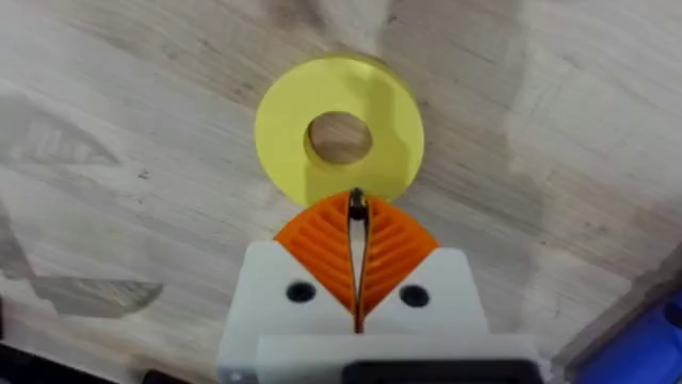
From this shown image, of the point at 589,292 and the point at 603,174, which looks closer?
the point at 603,174

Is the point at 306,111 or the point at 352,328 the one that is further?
the point at 306,111

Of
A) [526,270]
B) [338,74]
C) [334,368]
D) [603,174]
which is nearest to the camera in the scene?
[334,368]

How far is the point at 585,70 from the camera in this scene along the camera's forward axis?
7.58 inches

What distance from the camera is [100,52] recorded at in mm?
207

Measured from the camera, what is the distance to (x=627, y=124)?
204 mm

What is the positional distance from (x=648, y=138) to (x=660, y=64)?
0.04 m

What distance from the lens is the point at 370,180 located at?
0.21 meters

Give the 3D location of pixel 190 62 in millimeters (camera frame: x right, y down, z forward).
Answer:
(-82, -65, 206)

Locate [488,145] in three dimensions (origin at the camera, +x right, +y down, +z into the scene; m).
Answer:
(0.079, -0.022, 0.216)

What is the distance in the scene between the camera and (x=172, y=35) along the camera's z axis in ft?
0.66

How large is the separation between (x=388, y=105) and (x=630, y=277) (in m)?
0.20

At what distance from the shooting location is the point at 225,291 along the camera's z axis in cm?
29.1

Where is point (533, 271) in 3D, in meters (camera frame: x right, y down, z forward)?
(0.124, 0.057, 0.258)

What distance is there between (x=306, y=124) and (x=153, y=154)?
103 mm

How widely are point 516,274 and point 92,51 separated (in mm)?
287

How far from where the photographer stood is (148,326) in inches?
12.58

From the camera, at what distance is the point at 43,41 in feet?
0.68

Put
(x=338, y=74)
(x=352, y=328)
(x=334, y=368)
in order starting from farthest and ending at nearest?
(x=338, y=74)
(x=352, y=328)
(x=334, y=368)

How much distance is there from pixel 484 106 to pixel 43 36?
236 millimetres

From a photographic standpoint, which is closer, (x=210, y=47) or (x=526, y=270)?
(x=210, y=47)

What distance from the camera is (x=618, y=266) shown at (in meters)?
0.25

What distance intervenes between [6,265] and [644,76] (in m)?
0.43
